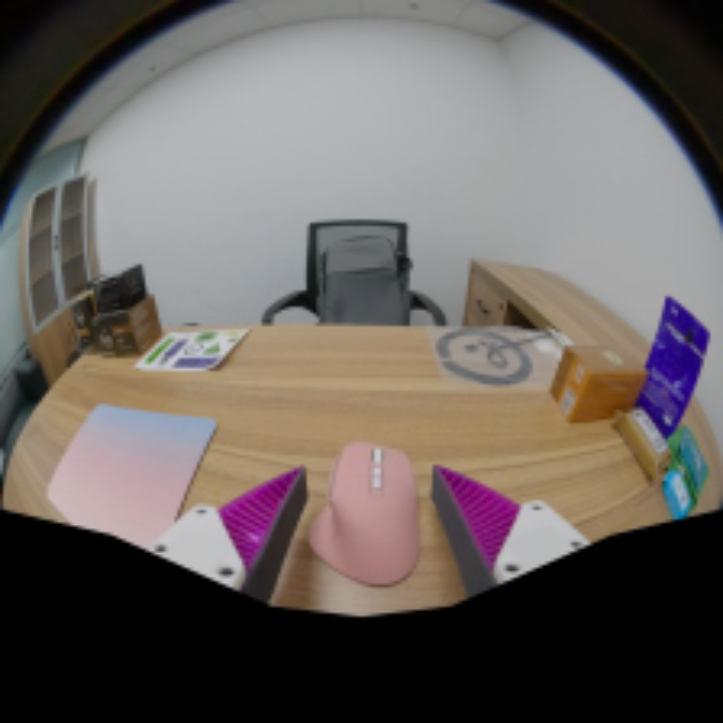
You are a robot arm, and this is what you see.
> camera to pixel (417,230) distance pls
Its depth is about 56.5 inches.
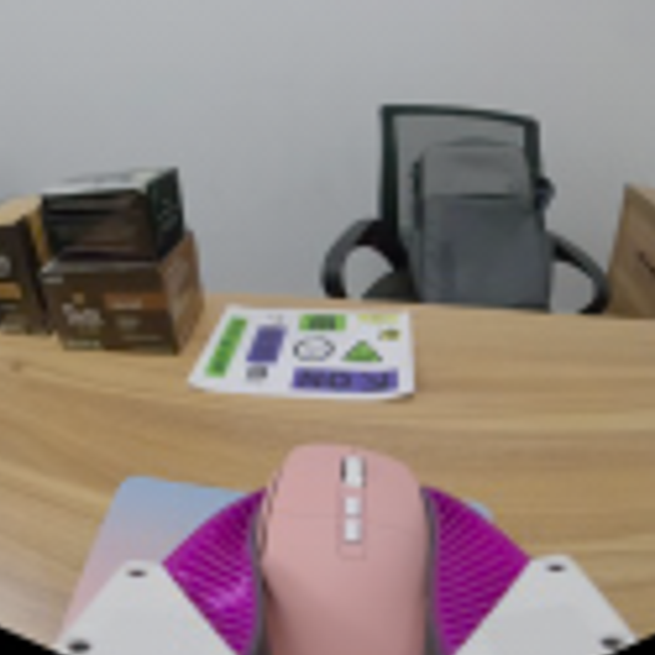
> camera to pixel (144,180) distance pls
Its depth is about 14.7 inches.
